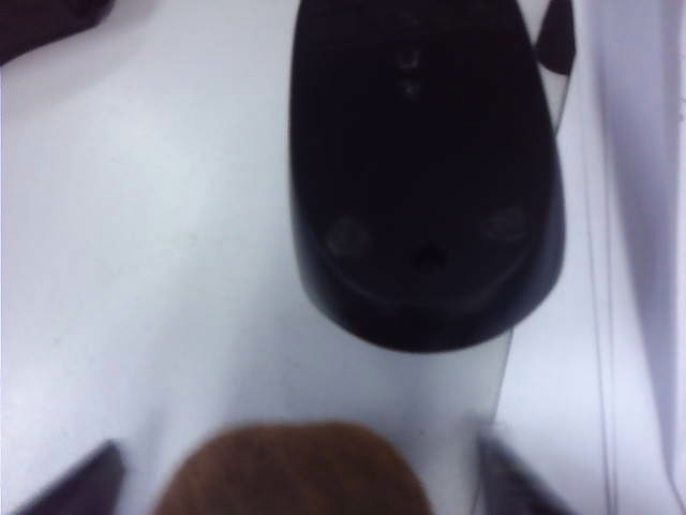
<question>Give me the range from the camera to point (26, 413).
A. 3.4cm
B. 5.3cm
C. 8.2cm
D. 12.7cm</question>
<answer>D. 12.7cm</answer>
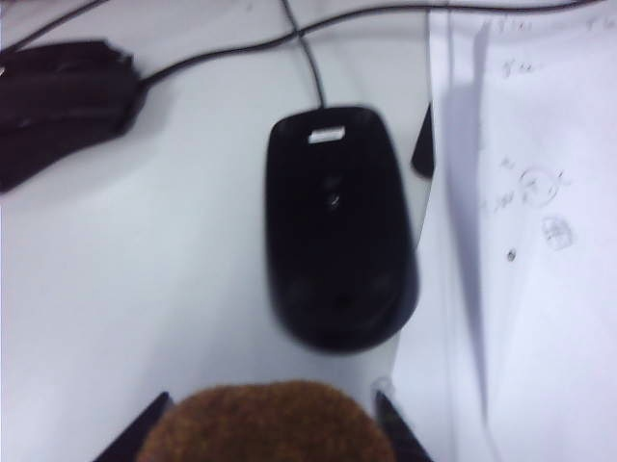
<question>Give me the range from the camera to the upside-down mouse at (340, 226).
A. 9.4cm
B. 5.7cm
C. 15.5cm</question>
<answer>C. 15.5cm</answer>
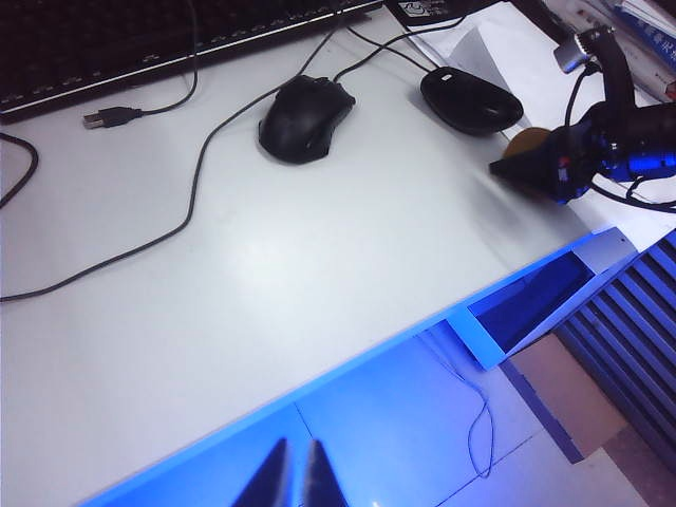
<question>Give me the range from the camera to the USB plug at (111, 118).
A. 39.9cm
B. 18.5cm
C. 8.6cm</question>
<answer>A. 39.9cm</answer>
